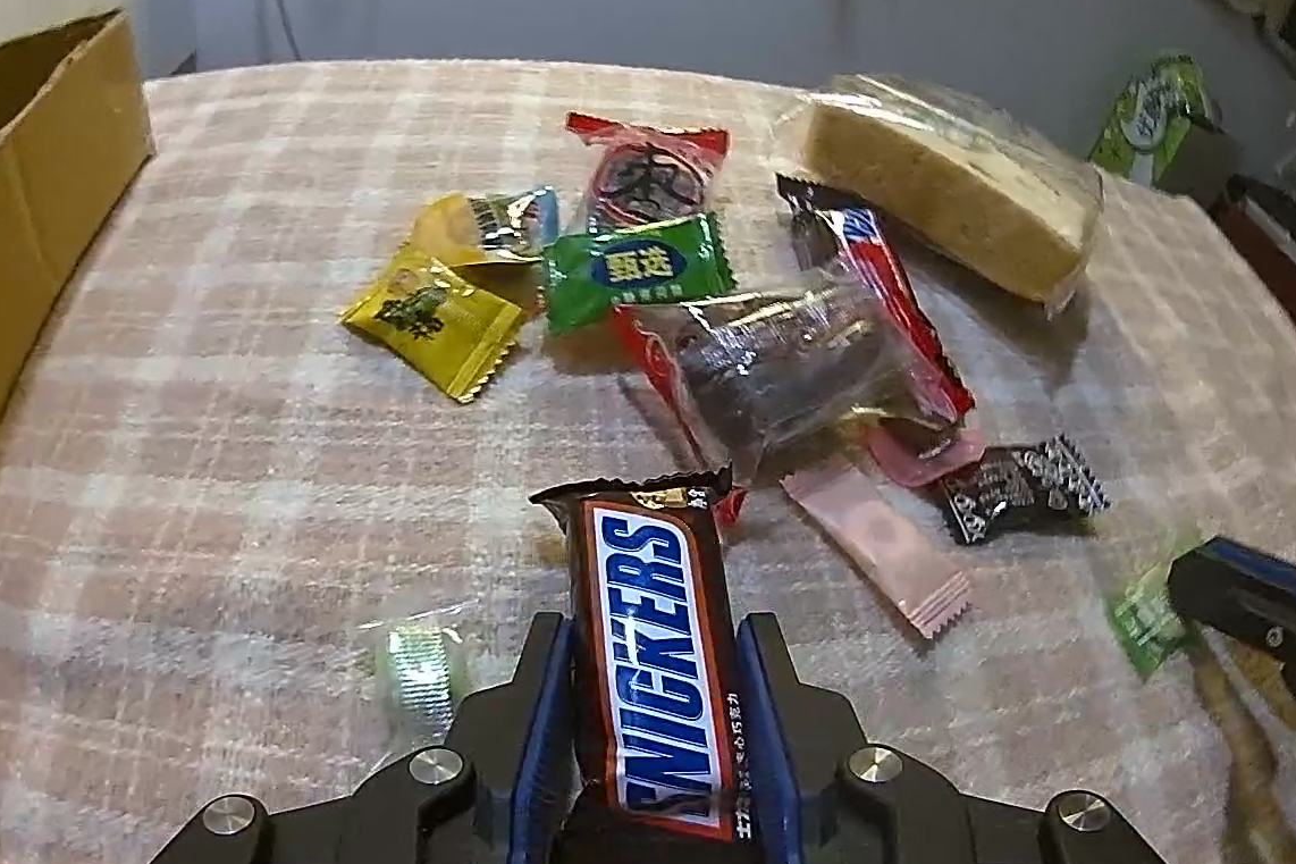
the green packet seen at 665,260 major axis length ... 46 mm.
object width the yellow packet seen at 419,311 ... 25 mm.
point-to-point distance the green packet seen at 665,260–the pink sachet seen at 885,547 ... 86 mm.
